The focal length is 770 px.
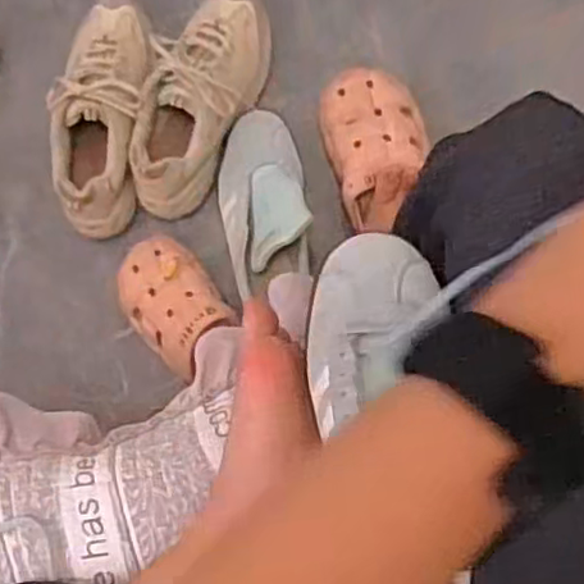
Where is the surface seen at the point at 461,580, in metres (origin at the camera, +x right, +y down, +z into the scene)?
(0.094, 0.161, 0.415)

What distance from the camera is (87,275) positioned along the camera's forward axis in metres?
0.961

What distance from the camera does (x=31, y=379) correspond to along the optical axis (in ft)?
3.174

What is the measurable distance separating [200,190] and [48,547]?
0.554m

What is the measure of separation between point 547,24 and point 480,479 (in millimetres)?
864

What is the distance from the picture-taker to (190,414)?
1.790 feet

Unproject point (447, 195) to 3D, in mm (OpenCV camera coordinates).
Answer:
(98, -56, 530)

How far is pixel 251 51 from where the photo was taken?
95.1cm

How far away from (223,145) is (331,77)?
0.144 meters

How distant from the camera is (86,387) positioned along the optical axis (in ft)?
3.150

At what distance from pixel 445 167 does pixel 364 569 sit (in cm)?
37.4

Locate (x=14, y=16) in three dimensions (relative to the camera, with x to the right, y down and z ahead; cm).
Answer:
(-33.8, -32.0, 99.2)

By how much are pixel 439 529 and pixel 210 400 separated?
363 mm

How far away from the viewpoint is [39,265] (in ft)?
3.168

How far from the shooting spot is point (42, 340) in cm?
96.9

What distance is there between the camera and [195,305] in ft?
2.916

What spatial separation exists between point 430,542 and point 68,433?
437 millimetres

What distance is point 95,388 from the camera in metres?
0.957
